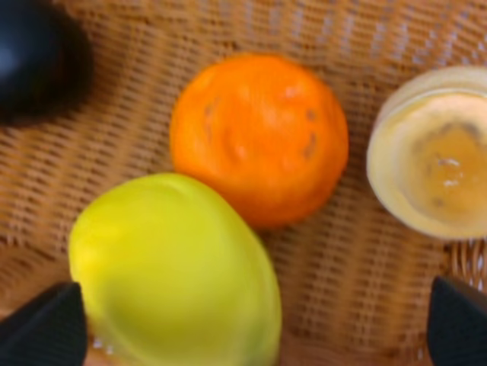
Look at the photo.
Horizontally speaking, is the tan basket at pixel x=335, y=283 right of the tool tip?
yes

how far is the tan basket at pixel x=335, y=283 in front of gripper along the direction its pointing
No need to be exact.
9 centimeters or so.

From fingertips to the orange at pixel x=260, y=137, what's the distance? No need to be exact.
roughly 8 centimeters

